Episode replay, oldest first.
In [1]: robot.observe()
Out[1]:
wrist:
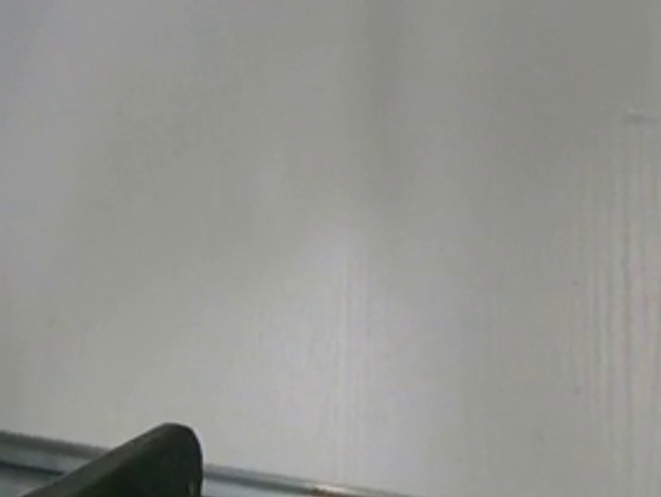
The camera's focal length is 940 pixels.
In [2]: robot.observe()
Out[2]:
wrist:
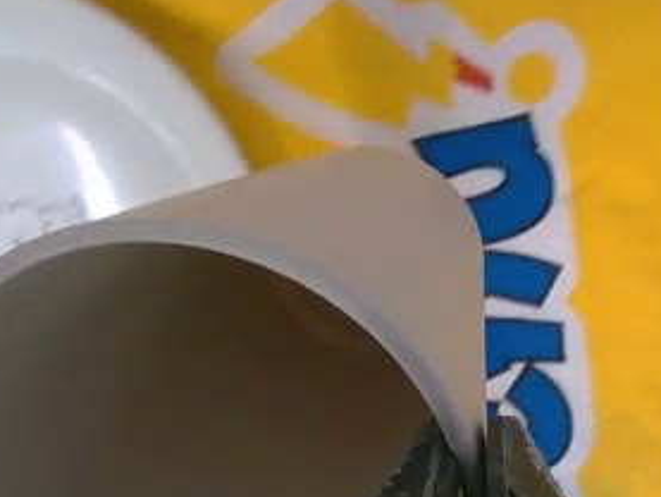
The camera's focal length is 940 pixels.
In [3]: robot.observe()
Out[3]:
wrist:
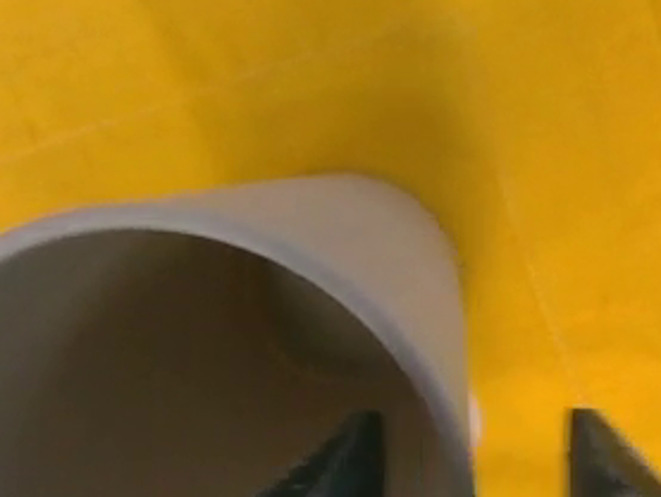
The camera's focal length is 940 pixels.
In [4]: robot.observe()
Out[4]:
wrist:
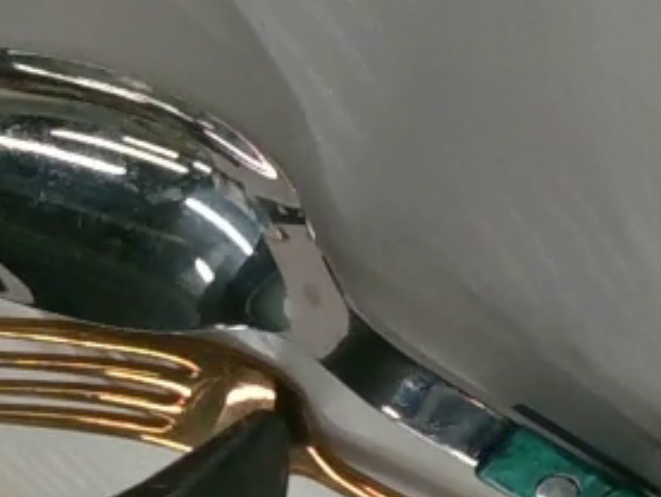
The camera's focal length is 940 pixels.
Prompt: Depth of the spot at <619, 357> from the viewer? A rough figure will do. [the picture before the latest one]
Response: 9 inches

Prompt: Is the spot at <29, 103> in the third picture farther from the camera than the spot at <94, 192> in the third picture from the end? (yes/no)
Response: no

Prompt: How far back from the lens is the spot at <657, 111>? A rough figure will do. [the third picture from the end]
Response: 11 inches

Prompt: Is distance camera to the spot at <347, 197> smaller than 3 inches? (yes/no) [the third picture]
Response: no

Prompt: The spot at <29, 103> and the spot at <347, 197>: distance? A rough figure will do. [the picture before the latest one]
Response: 4 inches

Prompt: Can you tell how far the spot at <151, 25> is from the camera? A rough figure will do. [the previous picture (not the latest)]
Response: 10 inches

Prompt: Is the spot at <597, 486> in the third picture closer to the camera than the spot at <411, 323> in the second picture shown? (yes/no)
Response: yes

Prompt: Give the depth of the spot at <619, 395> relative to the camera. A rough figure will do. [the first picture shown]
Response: 15 inches

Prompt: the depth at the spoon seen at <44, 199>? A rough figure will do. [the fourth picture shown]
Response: 5 inches

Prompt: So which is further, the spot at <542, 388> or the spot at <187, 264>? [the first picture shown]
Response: the spot at <187, 264>

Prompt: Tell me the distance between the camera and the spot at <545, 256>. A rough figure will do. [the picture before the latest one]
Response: 9 inches

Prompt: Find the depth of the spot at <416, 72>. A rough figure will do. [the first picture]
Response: 16 inches

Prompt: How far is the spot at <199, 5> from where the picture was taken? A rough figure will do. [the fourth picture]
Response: 5 inches

